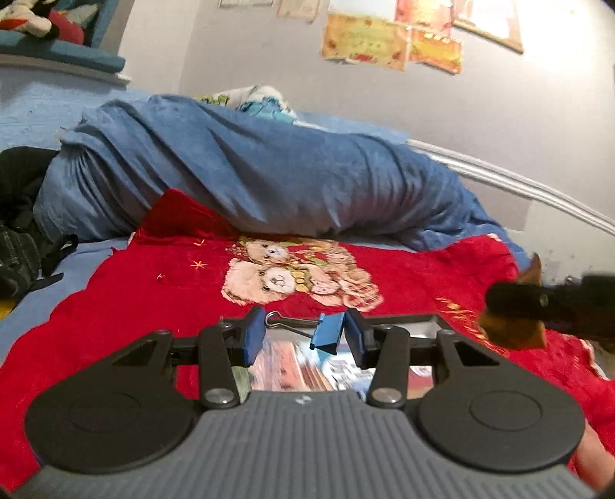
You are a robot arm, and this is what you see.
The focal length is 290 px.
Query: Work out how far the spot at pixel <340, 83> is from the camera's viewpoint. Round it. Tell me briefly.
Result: Around 109 cm.
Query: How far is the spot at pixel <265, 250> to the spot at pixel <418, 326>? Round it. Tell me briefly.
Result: Close to 36 cm.
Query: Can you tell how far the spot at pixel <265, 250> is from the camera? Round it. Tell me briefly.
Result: Depth: 62 cm.
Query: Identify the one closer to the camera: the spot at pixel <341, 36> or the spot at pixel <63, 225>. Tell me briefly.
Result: The spot at pixel <63, 225> is in front.
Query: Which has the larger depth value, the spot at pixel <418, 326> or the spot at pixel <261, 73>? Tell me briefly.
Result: The spot at pixel <261, 73> sits farther back.
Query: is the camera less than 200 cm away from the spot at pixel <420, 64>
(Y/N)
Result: Y
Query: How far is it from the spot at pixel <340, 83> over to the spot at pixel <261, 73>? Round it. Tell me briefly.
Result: Around 35 cm.
